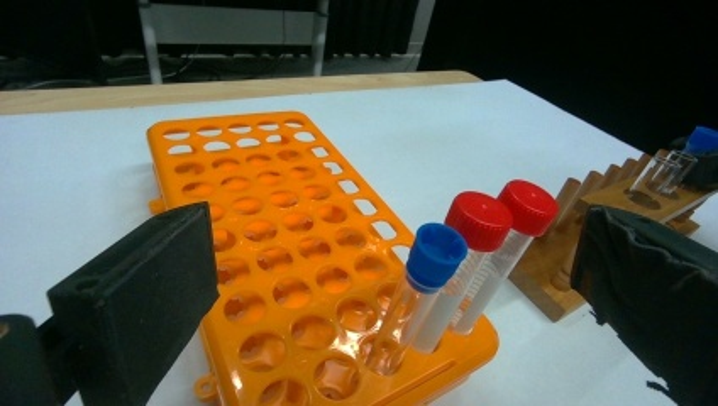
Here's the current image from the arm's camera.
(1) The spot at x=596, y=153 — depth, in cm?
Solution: 49.3
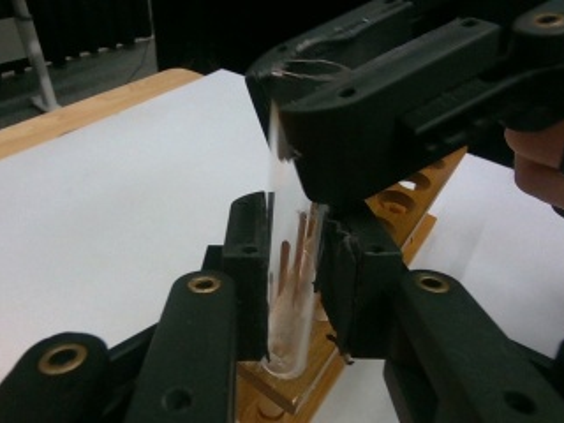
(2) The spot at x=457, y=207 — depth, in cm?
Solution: 38.0
